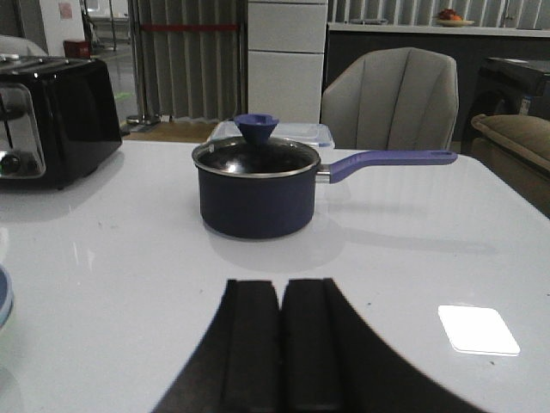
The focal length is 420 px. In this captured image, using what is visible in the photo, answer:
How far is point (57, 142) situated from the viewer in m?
0.629

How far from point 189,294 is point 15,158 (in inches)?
15.11

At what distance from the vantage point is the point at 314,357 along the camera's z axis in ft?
0.283

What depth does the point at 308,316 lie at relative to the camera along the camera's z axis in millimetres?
99

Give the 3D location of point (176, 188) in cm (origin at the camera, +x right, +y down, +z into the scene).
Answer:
(-15.8, -1.4, 69.8)

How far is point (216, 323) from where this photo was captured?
9.3cm

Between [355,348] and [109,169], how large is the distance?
2.468 feet

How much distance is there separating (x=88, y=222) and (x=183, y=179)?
194 millimetres

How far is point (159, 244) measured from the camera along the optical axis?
20.88 inches

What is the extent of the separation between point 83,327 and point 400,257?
1.171 ft

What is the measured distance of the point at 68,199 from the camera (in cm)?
64.5

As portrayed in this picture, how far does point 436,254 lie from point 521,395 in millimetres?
213

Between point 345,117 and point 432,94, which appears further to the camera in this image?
point 345,117

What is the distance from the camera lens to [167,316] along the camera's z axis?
0.406 meters

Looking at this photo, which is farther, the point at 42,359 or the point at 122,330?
the point at 122,330

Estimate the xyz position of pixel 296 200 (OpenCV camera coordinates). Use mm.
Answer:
(32, 6, 543)

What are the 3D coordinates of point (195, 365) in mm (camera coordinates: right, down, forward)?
(-14, 32, 80)

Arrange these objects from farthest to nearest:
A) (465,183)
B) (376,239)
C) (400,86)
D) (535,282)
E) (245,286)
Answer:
(400,86), (465,183), (376,239), (535,282), (245,286)

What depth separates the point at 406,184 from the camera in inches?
29.27

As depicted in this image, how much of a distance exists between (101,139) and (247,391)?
763 mm

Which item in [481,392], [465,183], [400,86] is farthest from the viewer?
[400,86]

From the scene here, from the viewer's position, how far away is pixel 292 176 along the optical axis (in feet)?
1.695

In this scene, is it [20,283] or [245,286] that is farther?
[20,283]
